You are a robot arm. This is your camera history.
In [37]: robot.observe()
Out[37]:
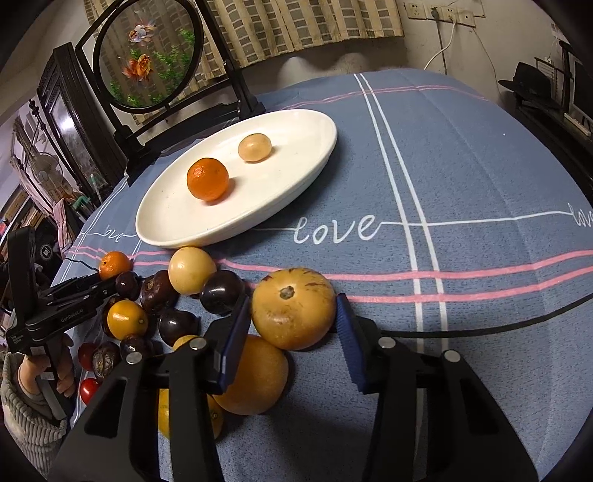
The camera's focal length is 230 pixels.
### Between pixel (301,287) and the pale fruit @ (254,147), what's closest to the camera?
Pixel (301,287)

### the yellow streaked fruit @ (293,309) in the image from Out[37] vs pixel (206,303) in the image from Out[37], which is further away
Pixel (206,303) in the image from Out[37]

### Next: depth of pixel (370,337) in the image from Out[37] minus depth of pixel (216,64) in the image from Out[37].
-60.9 cm

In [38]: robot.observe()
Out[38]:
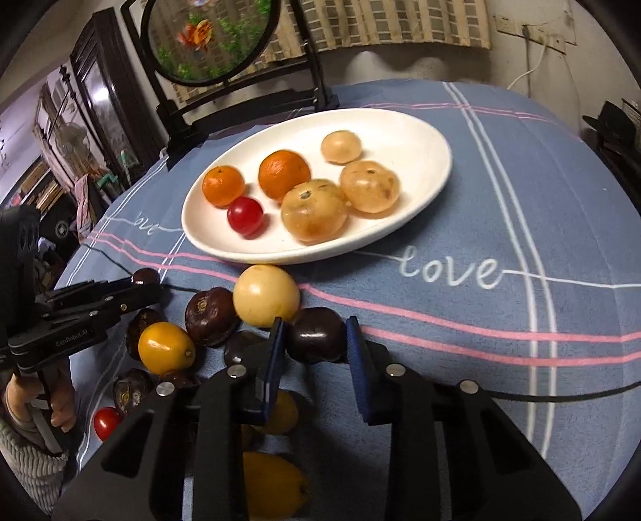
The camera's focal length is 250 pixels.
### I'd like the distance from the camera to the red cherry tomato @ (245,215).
17.8 cm

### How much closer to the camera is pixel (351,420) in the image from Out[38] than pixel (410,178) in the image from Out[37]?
6.3 cm

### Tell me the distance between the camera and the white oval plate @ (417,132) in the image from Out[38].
20.7 cm

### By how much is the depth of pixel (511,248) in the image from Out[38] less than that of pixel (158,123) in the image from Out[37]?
94.5 cm

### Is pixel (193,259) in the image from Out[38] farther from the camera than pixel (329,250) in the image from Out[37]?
Yes

